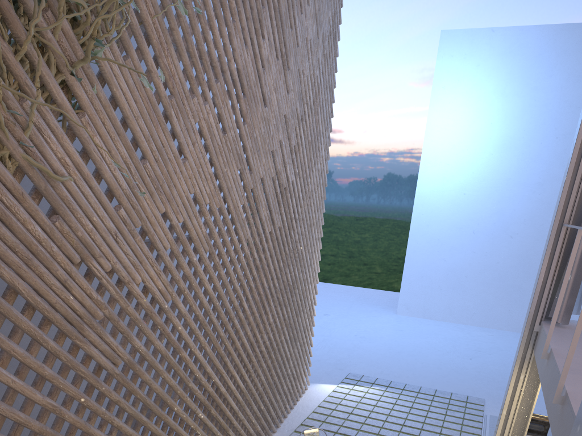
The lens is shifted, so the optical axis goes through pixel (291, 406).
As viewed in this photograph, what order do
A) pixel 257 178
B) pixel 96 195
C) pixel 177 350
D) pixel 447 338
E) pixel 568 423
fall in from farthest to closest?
pixel 447 338 > pixel 257 178 > pixel 177 350 > pixel 96 195 > pixel 568 423

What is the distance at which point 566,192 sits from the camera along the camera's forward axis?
2.28 m

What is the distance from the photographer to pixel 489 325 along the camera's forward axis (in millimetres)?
8415

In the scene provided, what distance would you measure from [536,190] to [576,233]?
6.18m

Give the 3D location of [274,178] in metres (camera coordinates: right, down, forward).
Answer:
(-0.11, -1.48, 3.04)

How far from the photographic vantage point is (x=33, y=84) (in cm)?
121

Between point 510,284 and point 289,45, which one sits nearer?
point 289,45

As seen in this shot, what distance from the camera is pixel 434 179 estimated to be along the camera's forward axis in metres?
7.94

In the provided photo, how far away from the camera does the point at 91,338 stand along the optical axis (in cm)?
160

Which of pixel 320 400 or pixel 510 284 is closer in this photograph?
pixel 320 400

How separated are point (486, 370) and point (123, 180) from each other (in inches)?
219

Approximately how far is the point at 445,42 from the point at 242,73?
683 cm

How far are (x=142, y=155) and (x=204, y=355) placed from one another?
44.0 inches

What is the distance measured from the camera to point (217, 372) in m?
2.86

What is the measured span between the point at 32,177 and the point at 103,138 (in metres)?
0.34

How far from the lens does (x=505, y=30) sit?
6.91 m

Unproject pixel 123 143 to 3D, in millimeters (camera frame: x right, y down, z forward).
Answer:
(-570, -893, 1593)

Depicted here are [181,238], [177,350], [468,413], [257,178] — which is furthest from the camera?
[468,413]

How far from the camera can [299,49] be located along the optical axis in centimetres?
304

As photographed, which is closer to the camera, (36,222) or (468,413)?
(36,222)

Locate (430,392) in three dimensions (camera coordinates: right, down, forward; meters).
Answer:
(1.58, -0.15, 5.29)

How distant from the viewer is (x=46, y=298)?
1.38m

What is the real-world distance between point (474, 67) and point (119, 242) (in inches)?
315
